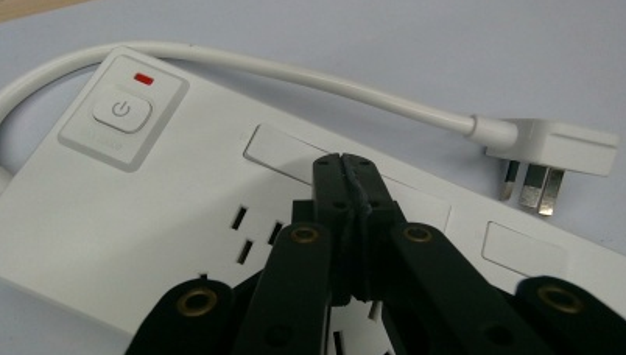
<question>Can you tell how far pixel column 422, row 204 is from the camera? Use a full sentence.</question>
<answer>In camera coordinates, pixel column 422, row 204 has a depth of 11.8cm.</answer>
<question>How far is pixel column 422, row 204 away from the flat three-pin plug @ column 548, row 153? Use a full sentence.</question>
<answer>The segment joining pixel column 422, row 204 and the flat three-pin plug @ column 548, row 153 has a length of 5.1cm.</answer>
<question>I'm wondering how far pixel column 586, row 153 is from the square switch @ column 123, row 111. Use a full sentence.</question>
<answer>Between the square switch @ column 123, row 111 and pixel column 586, row 153, the distance is 16.6cm.</answer>
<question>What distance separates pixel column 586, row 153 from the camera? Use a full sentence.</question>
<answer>The camera sees pixel column 586, row 153 at a depth of 12.2cm.</answer>
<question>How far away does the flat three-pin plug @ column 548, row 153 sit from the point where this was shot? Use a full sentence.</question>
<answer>The flat three-pin plug @ column 548, row 153 is at a depth of 12.1cm.</answer>
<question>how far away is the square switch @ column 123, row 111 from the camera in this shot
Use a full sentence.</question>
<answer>The square switch @ column 123, row 111 has a depth from the camera of 11.6cm.</answer>
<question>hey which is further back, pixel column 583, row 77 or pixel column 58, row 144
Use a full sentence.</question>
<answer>Out of pixel column 583, row 77 and pixel column 58, row 144, the one further from the camera is pixel column 583, row 77.</answer>
